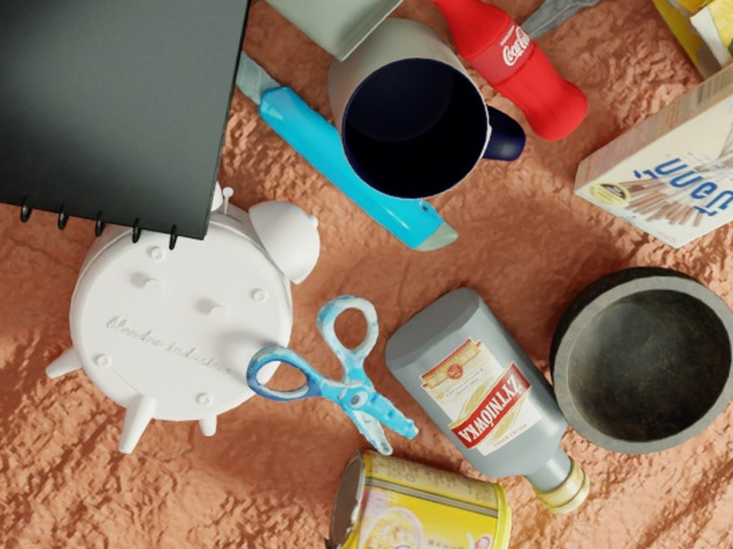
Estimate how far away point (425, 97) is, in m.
0.651
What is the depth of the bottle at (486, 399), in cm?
78.2
